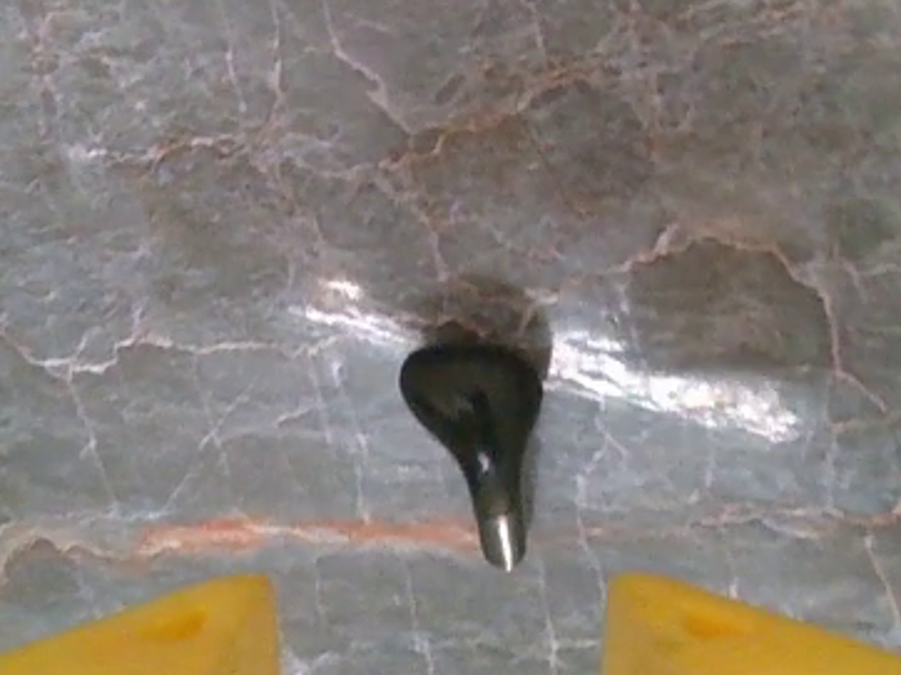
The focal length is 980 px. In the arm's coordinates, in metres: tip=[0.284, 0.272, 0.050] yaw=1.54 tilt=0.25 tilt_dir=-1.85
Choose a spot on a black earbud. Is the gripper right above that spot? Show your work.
Black earbud: at (474, 412)
Spot straight below the gripper: (491, 475)
Gap right in the image ≈ -0.002 m
Gap up in the image ≈ 0.009 m
Image right, in the arm's axes = (cos(yaw), sin(yaw)) = (cos(1.54), sin(1.54)) = (0.031, 1.000)
Image up, in the arm's axes = (-sin(yaw), cos(yaw)) = (-1.000, 0.031)
Move = gap right · image right + gap up · image up = -0.002 · (0.031, 1.000) + 0.009 · (-1.000, 0.031) = (-0.009, -0.002) m
New position = tip + move = (0.284, 0.272) + (-0.009, -0.002) = (0.275, 0.270) m
Length of the move = √((-0.009)² + (-0.002)²) = 0.009 m
Lined up (within 0.02 m)? 0.009 < 0.02, so yes
